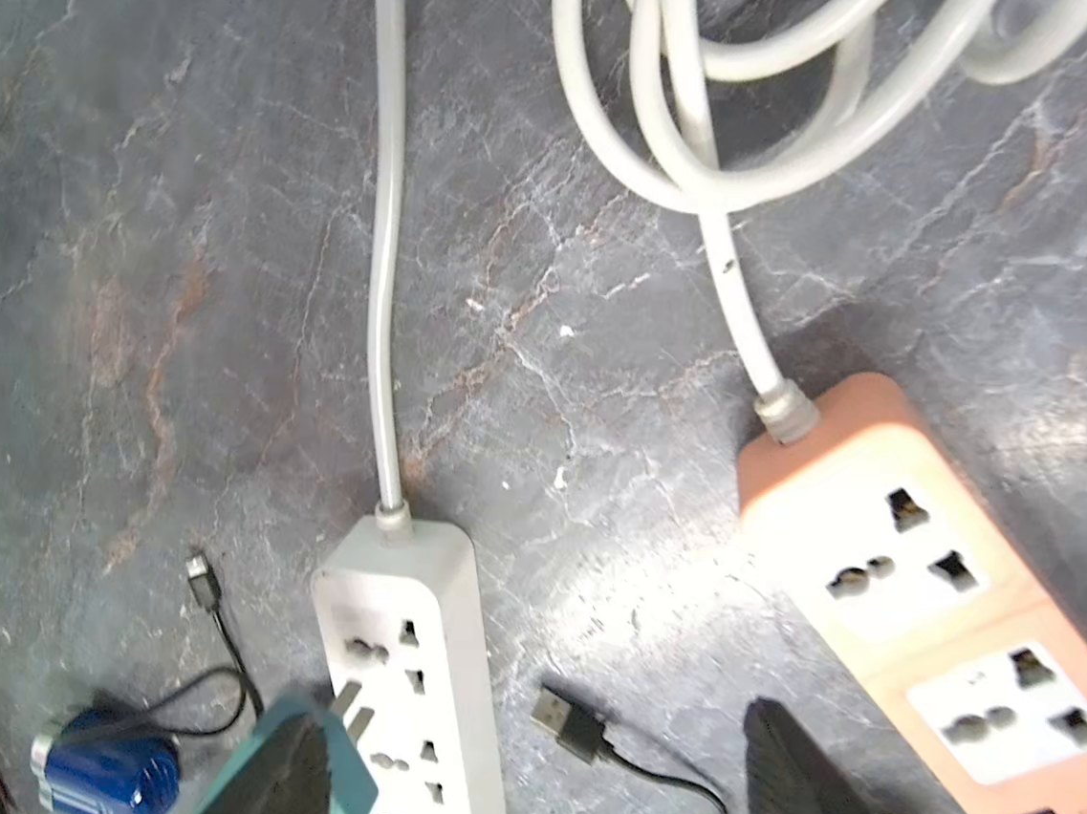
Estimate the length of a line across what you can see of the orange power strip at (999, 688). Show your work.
True size ≈ 4.9 cm
Edge pixels: (917, 750), (1076, 631)
Size in the image = √((1076 − 917)² + (750 − 631)²) = 199 px
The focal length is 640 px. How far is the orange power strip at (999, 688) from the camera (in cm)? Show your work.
Distance = focal length × true size ÷ size in the image = 640 × 4.9 ÷ 199 = 15.8 cm
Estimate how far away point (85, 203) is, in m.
0.23
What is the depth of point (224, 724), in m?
0.32
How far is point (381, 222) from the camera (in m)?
0.20
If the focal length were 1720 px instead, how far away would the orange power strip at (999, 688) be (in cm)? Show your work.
Distance = focal length × true size ÷ size in the image = 1720 × 4.9 ÷ 199 = 42.4 cm
